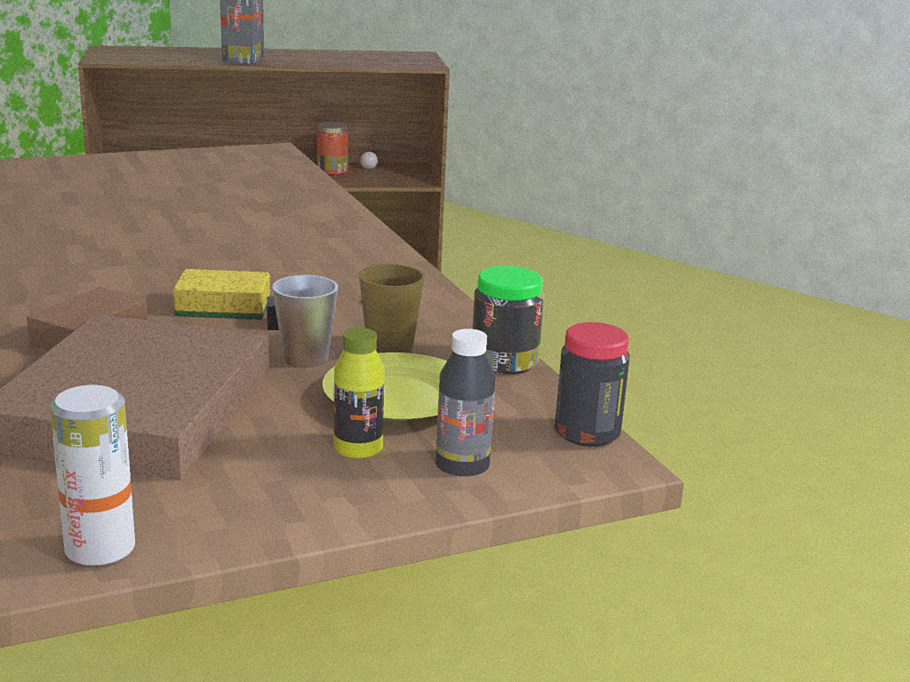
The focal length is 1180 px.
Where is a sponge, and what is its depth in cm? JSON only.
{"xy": [221, 294], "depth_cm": 135.4}
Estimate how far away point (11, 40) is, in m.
4.654
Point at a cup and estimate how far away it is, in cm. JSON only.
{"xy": [392, 305], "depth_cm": 124.9}
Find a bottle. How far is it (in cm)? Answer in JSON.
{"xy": [359, 396], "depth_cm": 105.5}
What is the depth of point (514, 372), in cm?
125.7
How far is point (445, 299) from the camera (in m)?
1.453
